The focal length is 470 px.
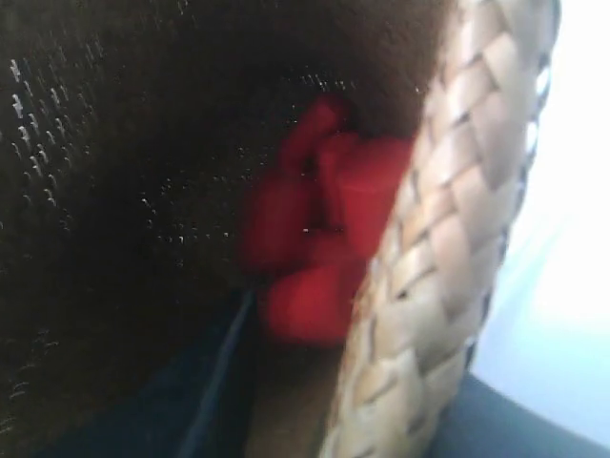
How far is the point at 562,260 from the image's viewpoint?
0.369 m

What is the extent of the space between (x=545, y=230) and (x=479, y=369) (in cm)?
12.8

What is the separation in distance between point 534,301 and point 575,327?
0.102 ft

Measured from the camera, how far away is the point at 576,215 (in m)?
0.387

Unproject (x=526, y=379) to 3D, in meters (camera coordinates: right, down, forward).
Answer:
(0.155, 0.119, 0.330)

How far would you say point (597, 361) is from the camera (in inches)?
12.93

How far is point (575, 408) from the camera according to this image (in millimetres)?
317

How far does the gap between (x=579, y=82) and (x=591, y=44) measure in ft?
0.166

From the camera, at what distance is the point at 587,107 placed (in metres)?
0.441

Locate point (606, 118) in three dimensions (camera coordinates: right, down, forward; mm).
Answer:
(276, -82, 432)

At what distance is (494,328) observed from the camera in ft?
1.158

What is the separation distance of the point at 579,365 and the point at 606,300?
0.184ft

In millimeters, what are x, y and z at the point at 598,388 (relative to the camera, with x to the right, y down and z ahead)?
(199, 122, 320)

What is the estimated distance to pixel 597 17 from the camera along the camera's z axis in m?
0.470

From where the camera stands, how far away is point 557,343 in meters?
0.338

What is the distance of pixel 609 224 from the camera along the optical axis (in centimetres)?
37.9
